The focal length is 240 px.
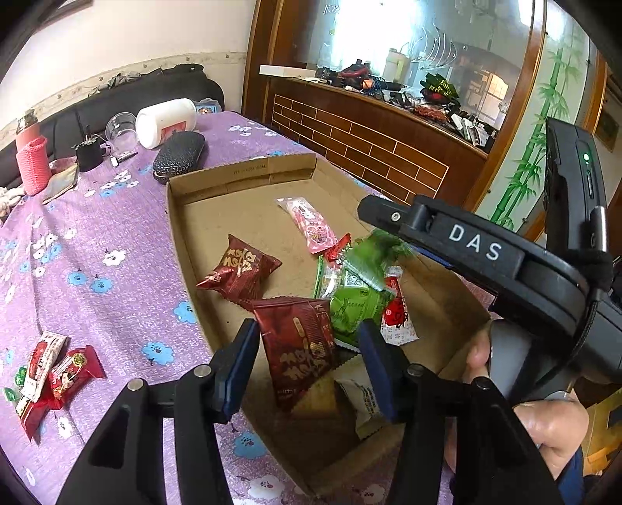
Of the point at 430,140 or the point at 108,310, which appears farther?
the point at 430,140

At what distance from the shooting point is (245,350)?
92 mm

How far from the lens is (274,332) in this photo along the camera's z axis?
131mm

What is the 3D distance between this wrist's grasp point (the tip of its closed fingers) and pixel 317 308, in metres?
0.02

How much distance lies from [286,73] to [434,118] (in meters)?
0.75

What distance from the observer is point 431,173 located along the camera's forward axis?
72.5 cm

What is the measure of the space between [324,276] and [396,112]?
78.7cm

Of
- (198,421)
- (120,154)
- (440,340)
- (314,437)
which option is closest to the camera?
(198,421)

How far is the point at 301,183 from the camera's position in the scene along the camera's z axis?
0.32 m

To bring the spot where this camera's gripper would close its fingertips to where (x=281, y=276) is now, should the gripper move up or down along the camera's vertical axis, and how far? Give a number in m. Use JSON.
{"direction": "up", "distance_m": 0.022}

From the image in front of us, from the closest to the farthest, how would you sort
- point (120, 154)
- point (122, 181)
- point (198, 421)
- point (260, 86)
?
point (198, 421)
point (122, 181)
point (120, 154)
point (260, 86)

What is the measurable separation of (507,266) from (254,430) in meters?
0.13

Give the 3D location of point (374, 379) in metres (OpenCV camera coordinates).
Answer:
(0.026, 0.048, 0.086)

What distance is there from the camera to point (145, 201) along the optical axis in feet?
0.81

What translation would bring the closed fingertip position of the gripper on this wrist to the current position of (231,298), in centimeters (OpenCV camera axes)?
(-5.6, -0.8, 3.6)

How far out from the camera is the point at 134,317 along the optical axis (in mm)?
152

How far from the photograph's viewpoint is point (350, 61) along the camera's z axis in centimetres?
86.8

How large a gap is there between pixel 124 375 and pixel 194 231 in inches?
6.16

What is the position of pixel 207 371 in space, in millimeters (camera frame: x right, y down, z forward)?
(-37, 40, 74)

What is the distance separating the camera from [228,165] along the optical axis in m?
0.26

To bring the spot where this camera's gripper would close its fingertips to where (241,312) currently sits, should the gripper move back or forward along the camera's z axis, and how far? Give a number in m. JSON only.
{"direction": "forward", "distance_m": 0.046}

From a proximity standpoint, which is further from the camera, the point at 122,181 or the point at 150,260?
the point at 122,181

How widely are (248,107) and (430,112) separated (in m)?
1.21

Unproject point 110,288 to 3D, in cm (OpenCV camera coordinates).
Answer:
(-18.0, 2.5, 16.1)

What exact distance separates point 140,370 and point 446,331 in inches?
10.35

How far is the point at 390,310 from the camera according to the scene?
0.18 meters
